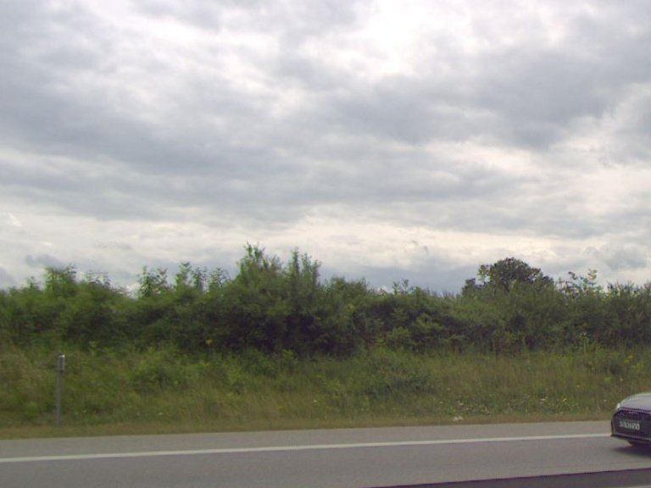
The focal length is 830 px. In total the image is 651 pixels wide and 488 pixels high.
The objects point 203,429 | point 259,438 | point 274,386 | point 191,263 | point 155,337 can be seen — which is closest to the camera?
point 259,438

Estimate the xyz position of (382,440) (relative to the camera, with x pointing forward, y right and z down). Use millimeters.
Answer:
(12831, 876, 2932)

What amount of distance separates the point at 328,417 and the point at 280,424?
127 centimetres

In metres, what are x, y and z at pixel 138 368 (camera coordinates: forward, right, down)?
(19.30, -3.99, 2.67)

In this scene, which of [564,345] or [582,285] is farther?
[582,285]

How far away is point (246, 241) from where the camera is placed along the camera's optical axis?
968 inches

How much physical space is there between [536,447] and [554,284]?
16.5 meters

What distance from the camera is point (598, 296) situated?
27.2 m

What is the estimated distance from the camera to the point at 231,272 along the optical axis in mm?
23539

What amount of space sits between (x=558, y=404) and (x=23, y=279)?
14.3 m

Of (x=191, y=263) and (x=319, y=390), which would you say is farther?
(x=191, y=263)

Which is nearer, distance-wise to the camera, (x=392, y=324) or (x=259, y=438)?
(x=259, y=438)

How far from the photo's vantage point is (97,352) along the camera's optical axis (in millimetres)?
20076

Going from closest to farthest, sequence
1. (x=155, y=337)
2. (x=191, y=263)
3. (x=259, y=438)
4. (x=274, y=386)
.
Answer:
1. (x=259, y=438)
2. (x=274, y=386)
3. (x=155, y=337)
4. (x=191, y=263)

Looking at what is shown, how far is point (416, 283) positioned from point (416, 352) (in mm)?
2393

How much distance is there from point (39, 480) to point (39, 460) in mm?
1478

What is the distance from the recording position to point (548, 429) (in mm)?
14452

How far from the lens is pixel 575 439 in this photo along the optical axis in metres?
13.1

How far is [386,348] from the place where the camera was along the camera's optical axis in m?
22.5

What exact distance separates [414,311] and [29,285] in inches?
399

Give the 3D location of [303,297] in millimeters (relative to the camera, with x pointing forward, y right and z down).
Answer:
(22739, -501, 1391)

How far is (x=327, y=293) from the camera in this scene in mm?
23030

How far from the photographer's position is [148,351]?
2017cm
